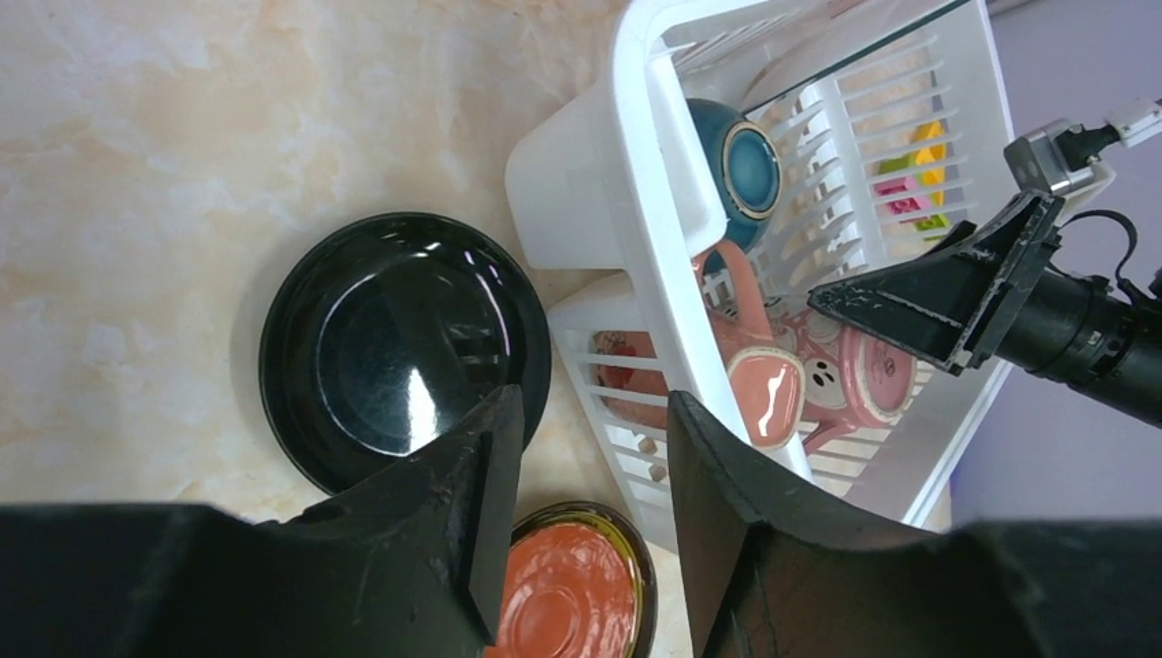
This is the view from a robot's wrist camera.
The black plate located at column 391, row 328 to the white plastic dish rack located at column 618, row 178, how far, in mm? roughly 141mm
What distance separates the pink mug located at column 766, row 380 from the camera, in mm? roughly 271mm
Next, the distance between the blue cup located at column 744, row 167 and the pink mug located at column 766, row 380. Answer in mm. roughly 155mm
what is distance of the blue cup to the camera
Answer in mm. roughly 365mm
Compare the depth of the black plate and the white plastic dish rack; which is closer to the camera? the white plastic dish rack
